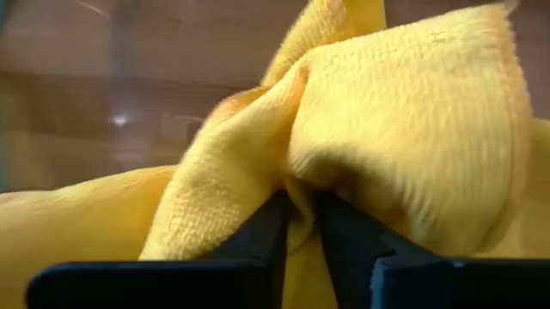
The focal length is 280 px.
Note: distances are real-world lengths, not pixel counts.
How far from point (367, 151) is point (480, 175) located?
0.099 ft

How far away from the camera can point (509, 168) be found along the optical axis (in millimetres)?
74

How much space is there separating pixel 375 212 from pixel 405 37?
0.055m

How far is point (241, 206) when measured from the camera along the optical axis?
0.090 m

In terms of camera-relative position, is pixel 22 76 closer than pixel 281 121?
No

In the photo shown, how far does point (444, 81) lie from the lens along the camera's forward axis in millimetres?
76

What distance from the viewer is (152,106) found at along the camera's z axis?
12.4 cm

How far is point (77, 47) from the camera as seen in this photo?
12.0 centimetres

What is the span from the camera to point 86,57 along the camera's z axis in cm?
12.1

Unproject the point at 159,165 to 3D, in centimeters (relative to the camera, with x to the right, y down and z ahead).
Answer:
(-5.7, 0.5, 13.1)

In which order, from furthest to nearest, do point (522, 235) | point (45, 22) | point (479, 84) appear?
point (45, 22)
point (522, 235)
point (479, 84)

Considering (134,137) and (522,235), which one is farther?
(134,137)

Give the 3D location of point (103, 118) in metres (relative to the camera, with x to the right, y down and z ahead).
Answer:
(-0.081, -0.017, 0.127)

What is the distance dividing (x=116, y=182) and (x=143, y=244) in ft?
0.078

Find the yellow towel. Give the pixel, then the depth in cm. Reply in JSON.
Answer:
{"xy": [300, 185], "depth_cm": 9.7}

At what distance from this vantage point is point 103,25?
11.8cm

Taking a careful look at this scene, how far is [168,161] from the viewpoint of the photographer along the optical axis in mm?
130

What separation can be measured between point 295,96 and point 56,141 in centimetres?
11.6
